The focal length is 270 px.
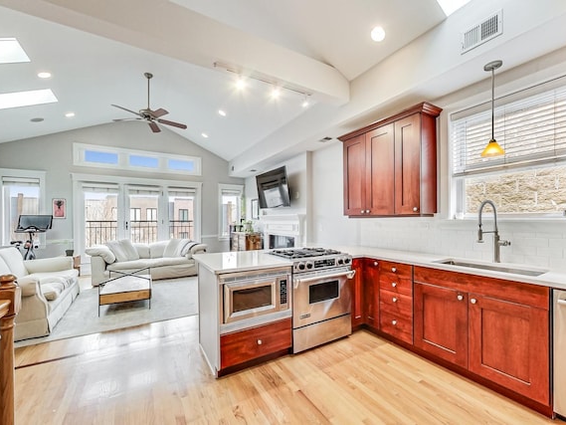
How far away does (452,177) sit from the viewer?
282cm

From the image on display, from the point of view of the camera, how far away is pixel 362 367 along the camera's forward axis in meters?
2.42

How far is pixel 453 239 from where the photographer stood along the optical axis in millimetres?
2807

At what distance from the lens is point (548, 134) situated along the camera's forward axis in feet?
7.11

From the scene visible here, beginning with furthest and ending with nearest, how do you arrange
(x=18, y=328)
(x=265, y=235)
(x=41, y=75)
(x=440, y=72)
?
(x=265, y=235)
(x=41, y=75)
(x=18, y=328)
(x=440, y=72)

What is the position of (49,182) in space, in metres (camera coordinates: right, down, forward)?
(-5.23, -0.67, 6.22)

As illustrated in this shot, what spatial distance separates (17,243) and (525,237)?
328 inches

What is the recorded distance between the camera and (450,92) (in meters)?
2.71

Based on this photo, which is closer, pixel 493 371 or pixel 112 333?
pixel 493 371

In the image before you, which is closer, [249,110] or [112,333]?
[112,333]

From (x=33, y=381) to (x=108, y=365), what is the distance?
0.52 m

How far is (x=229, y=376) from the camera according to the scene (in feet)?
7.68

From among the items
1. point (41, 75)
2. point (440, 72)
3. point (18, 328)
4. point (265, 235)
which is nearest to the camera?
point (440, 72)

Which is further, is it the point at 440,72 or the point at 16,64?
the point at 16,64

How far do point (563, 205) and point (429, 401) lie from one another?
1.86 m

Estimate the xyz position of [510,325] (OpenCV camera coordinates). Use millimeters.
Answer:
(1645, 818, 1908)

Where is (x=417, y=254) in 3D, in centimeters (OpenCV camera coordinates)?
(152, 47, 301)

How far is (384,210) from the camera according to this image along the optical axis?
3.12m

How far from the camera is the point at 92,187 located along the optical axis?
663 centimetres

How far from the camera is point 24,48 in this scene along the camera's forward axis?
3.27 meters

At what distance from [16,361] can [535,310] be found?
171 inches

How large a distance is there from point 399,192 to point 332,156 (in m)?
1.92

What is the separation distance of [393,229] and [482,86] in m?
1.79
